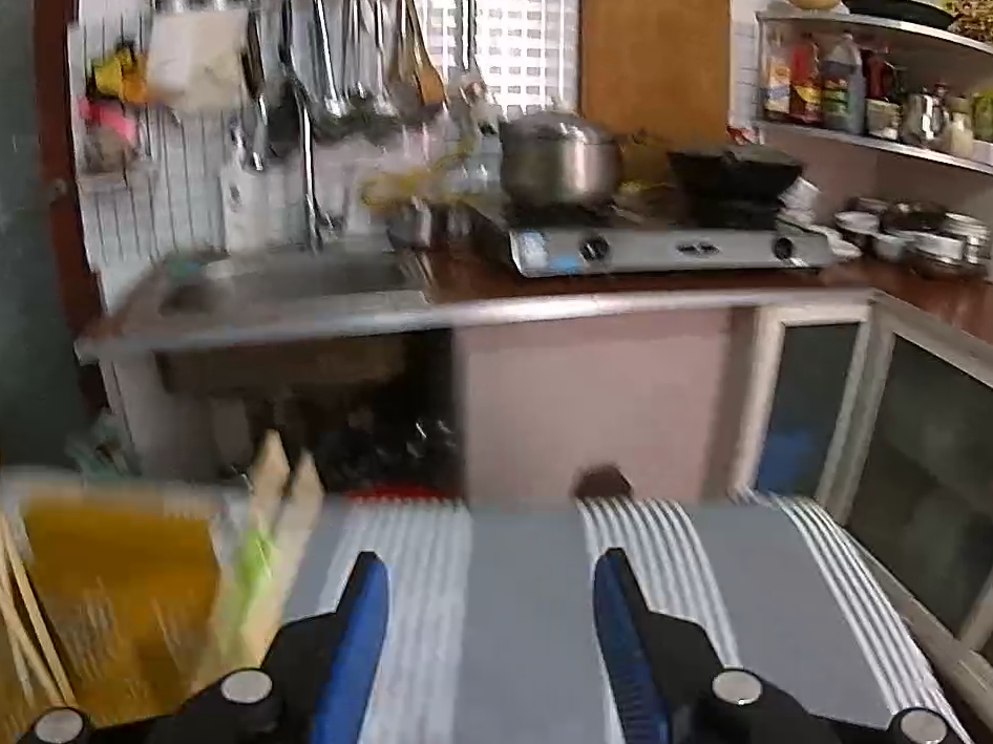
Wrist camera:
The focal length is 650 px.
1. Quick check: width of the pot located at (x=555, y=154)?
about 22.2 centimetres
2. What depth does the camera see the pot located at (x=555, y=154) at?
about 111.3 centimetres
